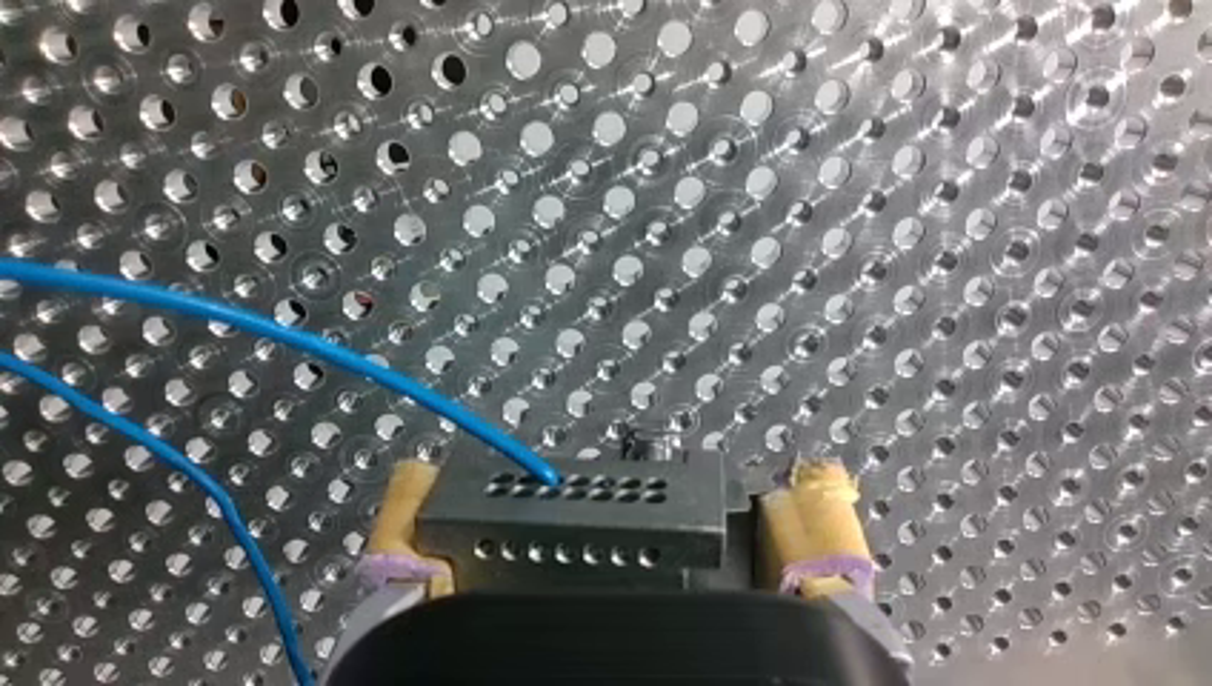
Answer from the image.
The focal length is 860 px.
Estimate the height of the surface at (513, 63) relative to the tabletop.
Around 0.0 cm
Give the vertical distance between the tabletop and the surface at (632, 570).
Around 15.2 cm
